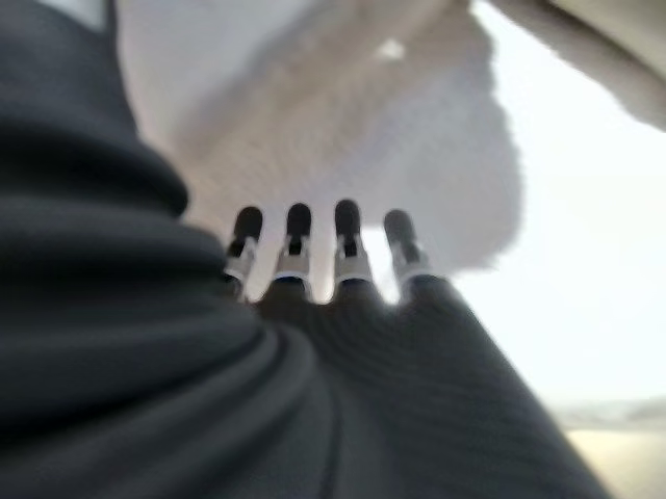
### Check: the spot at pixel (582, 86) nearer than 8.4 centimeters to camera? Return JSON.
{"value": false}

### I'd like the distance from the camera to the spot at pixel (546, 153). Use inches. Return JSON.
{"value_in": 8}

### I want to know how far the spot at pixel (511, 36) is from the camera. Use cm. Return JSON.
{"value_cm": 20}

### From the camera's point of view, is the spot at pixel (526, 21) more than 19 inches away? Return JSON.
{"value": false}

